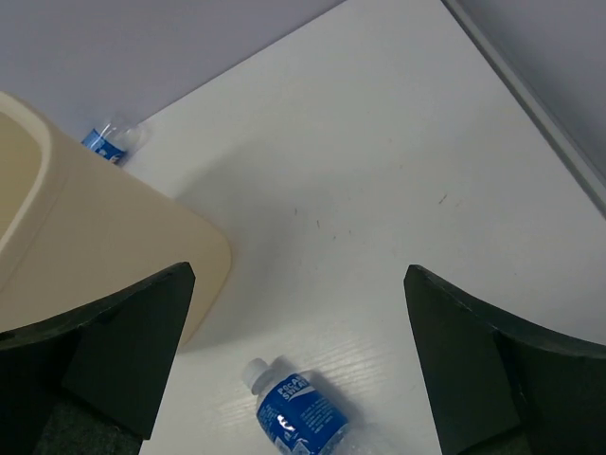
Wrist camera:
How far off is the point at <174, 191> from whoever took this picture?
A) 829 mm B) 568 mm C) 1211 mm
B) 568 mm
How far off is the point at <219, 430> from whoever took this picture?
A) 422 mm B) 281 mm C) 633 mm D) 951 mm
A) 422 mm
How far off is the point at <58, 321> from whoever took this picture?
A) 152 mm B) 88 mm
B) 88 mm
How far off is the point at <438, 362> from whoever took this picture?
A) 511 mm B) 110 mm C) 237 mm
B) 110 mm
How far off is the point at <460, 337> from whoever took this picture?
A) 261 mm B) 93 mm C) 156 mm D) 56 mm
B) 93 mm
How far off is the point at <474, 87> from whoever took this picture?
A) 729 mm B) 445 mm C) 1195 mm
B) 445 mm
